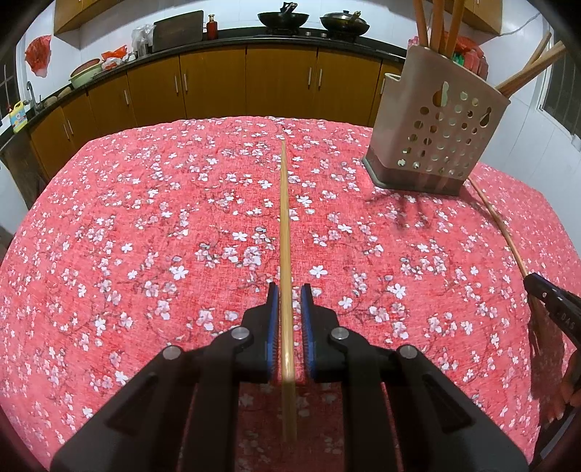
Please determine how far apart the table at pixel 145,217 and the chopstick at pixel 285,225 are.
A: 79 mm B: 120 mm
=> B: 120 mm
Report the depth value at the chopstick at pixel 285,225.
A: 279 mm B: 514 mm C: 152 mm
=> C: 152 mm
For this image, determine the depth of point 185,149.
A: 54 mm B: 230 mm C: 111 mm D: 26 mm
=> B: 230 mm
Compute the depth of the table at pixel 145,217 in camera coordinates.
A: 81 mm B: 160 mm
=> B: 160 mm
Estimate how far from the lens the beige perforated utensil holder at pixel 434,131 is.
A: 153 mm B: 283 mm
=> A: 153 mm
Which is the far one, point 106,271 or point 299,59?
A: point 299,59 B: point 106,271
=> A: point 299,59
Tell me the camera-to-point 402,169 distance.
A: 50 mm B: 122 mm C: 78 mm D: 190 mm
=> D: 190 mm
